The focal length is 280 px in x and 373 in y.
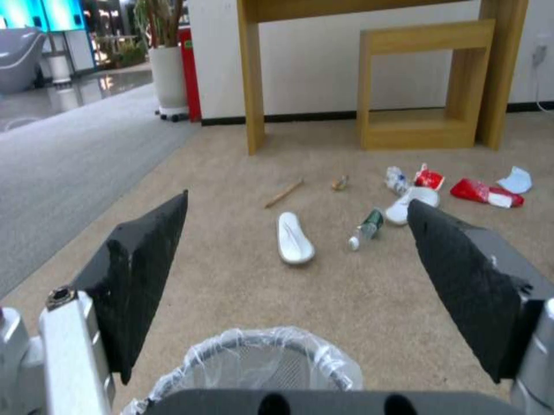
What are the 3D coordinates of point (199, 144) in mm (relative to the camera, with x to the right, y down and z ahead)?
(-544, -331, 1916)

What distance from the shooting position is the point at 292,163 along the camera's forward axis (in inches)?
59.74

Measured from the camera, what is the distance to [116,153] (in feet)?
6.345

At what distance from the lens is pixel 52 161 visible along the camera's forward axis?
6.283ft

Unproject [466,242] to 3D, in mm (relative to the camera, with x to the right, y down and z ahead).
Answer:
(62, 8, 93)

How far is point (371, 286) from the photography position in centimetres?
77.8

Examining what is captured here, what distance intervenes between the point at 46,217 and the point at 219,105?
130.2 cm

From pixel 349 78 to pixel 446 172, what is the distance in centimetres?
97.9

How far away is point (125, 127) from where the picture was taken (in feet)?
8.181

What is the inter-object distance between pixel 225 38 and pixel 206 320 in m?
1.788

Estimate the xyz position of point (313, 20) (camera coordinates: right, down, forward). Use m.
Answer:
(0.241, -0.995, 1.961)

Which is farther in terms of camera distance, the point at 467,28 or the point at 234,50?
the point at 234,50

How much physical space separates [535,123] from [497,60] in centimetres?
56.3

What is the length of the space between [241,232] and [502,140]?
59.03 inches

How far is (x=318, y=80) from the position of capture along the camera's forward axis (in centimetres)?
207.0

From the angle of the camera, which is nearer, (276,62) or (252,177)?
(252,177)

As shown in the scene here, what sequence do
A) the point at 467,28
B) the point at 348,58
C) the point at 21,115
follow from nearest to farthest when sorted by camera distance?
the point at 467,28 → the point at 348,58 → the point at 21,115

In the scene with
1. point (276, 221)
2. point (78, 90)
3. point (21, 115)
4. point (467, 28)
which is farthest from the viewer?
point (78, 90)

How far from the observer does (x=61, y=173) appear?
67.43 inches

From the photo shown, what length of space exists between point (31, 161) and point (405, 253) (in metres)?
2.433

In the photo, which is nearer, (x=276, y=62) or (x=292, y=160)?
(x=292, y=160)

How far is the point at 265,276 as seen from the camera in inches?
33.15

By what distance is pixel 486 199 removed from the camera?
3.424ft
